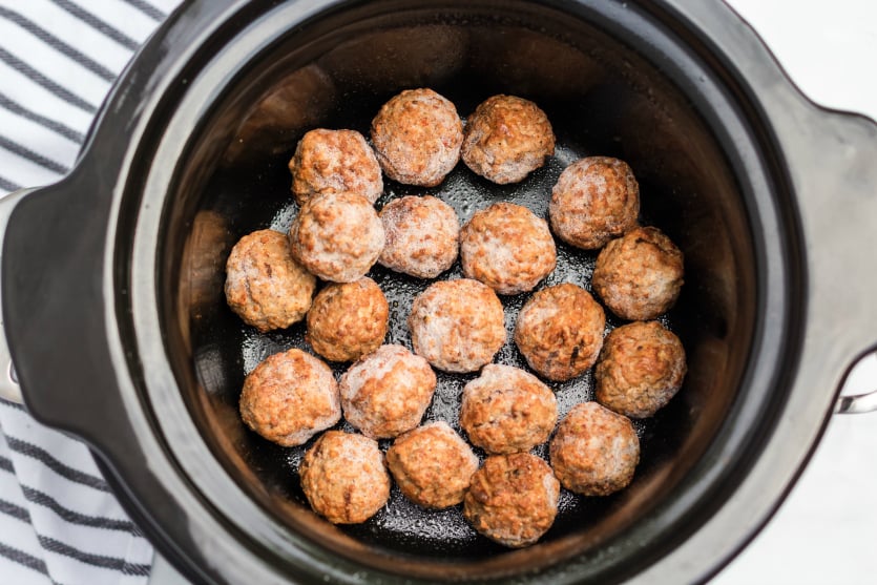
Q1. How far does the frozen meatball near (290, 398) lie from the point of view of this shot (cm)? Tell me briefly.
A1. The estimated depth of the frozen meatball near (290, 398) from the camera is 34.5 cm.

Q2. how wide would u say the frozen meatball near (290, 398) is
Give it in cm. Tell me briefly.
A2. For the frozen meatball near (290, 398), the width is 3.1 cm.

